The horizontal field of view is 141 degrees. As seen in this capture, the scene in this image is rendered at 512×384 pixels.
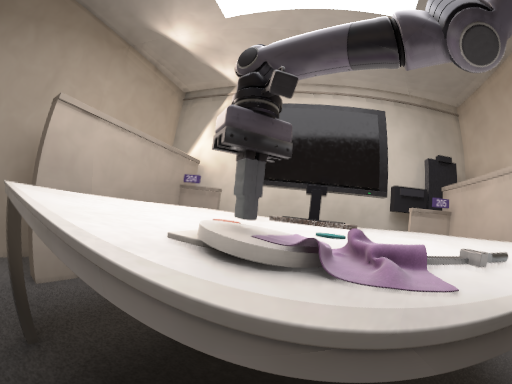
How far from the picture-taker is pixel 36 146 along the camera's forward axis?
1122 millimetres

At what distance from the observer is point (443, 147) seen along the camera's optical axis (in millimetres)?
2048

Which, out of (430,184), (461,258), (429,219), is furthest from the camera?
(430,184)

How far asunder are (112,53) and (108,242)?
2811mm

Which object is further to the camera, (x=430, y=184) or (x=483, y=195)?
(x=430, y=184)

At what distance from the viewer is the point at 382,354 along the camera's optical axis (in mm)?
72

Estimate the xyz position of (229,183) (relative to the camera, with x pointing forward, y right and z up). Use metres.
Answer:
(2.837, -0.363, 0.116)

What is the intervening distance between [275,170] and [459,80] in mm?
2771

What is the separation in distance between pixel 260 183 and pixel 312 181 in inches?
45.61

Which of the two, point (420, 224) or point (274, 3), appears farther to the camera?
point (420, 224)

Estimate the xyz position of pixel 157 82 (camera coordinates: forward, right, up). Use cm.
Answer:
(258.3, -147.4, 163.9)

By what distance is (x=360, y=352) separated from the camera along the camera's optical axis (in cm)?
7.6

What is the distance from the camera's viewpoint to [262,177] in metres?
0.258

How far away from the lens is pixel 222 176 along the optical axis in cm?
287.9

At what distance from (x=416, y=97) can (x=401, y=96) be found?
27.2 cm

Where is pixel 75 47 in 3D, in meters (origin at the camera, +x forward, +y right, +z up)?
(1.208, -1.894, 1.517)

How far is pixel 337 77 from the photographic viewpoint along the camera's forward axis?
2357 millimetres

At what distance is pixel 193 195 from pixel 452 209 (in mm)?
3137

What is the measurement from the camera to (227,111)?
0.750 ft

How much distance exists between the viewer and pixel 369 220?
2280 millimetres

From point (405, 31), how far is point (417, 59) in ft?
0.109

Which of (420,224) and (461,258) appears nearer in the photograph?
(461,258)

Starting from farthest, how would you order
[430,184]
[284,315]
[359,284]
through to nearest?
[430,184], [359,284], [284,315]
